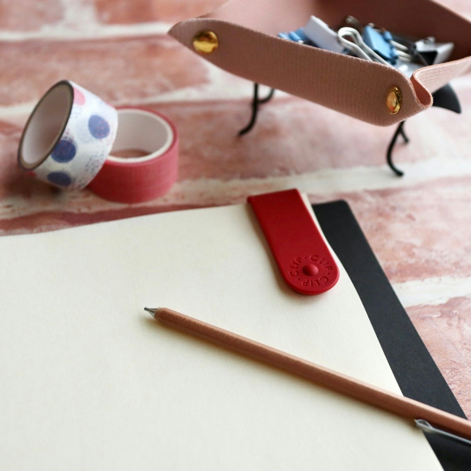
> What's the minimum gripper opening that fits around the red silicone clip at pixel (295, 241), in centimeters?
1.8 cm
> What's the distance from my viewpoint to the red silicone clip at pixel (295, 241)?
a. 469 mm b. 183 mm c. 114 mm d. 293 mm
d
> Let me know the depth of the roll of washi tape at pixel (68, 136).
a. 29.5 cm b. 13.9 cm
a
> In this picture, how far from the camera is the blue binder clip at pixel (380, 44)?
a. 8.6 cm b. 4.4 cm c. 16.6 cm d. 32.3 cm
d
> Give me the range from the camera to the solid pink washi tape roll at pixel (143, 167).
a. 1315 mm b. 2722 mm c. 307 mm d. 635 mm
c
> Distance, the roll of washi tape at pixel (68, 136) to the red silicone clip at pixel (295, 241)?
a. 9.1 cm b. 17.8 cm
a
